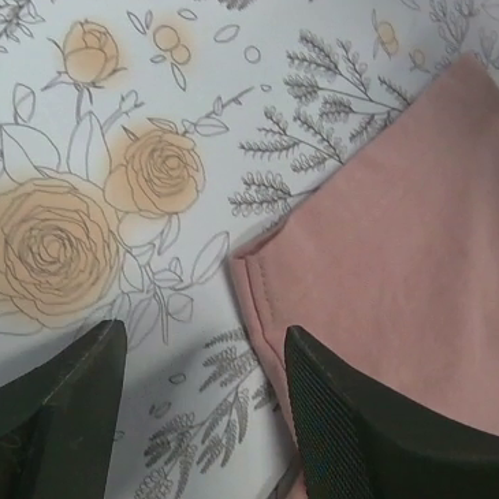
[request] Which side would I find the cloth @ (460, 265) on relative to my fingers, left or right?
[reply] right
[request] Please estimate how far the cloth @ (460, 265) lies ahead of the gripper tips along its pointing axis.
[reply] 2.7 inches
